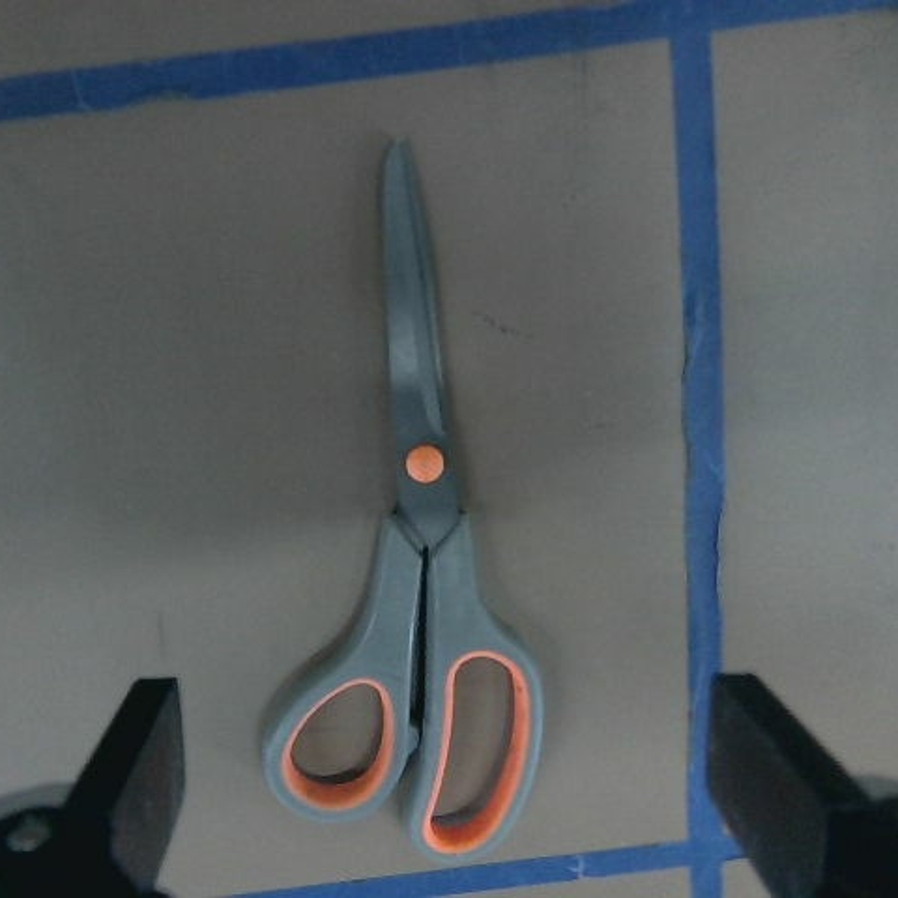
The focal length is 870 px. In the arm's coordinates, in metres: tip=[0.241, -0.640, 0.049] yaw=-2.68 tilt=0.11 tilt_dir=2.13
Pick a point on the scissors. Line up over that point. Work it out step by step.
Scissors: pixel (427, 618)
Going straight down, the gripper lands at: (417, 622)
Error right in the picture: about 0.003 m
Error up in the picture: about 0.001 m
Picture right, in the arm's axes = (cos(yaw), sin(yaw)) = (cos(-2.68), sin(-2.68)) = (-0.895, -0.445)
Picture up, in the arm's axes = (-sin(yaw), cos(yaw)) = (0.445, -0.895)
Move = error right * picture right + error up * picture up = 0.003 * (-0.895, -0.445) + 0.001 * (0.445, -0.895) = (-0.002, -0.002) m
Target = tip + move = (0.241, -0.640) + (-0.002, -0.002) = (0.239, -0.642) m
Distance to move = sqrt((-0.002)^2 + (-0.002)^2) = 0.003 m
Lined up to begin with (within 0.02 m)? 0.003 < 0.02, so yes
